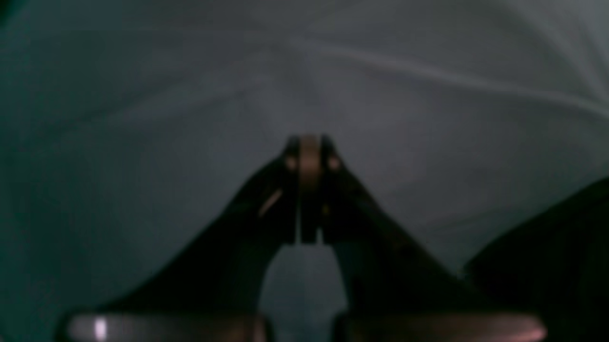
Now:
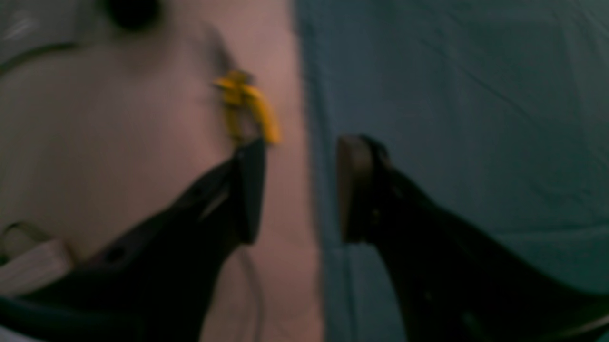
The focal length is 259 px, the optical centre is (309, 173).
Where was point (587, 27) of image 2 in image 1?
[279, 85]
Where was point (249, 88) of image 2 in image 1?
out of view
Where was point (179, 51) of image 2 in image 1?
out of view
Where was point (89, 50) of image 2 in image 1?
out of view
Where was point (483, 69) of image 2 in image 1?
[159, 192]
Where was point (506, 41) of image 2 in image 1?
[176, 142]
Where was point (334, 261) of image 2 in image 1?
out of view
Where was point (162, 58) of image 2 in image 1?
out of view
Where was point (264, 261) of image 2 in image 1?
out of view
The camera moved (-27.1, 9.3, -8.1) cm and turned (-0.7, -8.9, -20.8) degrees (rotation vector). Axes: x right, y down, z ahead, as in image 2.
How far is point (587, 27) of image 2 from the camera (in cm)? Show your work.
Match in image 1: (279, 85)
Lens distortion: too large to triangulate
Depth: about 27.4 cm
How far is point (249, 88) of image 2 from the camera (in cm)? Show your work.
Match in image 1: out of view, so can't triangulate
Depth: about 31.1 cm
